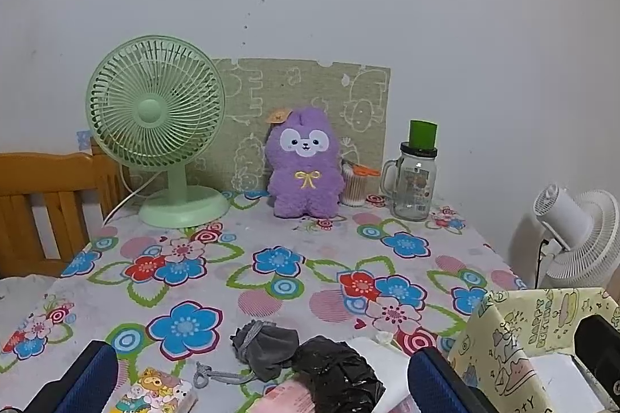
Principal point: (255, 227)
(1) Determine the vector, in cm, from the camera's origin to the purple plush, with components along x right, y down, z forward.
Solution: 7.7, -17.4, 61.9
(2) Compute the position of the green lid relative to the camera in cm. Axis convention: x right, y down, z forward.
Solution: 29.1, -20.0, 56.0
